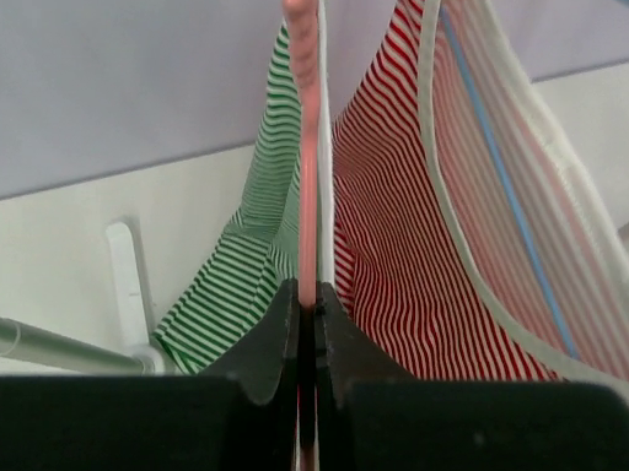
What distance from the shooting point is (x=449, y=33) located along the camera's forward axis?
0.869 ft

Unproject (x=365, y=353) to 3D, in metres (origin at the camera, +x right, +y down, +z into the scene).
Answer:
(0.009, 0.022, 0.088)

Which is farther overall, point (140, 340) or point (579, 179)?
point (140, 340)

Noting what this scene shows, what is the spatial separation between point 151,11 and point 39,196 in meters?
0.342

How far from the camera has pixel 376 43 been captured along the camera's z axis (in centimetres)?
50.8

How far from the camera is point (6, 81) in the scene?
0.449 m

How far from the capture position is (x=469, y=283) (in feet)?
0.998

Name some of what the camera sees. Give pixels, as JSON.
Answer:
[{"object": "blue hanger", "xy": [514, 212]}]

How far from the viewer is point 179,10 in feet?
1.365

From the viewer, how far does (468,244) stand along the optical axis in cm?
30.2

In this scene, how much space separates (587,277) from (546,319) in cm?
3.9

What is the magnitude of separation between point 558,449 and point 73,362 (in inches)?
16.08

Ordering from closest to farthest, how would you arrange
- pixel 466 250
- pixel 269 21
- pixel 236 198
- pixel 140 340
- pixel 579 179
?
pixel 579 179 < pixel 466 250 < pixel 269 21 < pixel 140 340 < pixel 236 198

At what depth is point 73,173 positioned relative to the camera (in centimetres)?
61.1

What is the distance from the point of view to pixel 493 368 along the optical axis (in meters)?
0.293

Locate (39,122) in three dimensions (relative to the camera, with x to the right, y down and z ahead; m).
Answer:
(-0.295, -0.122, 0.510)

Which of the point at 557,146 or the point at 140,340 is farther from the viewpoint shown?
the point at 140,340

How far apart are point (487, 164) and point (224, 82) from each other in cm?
33.9
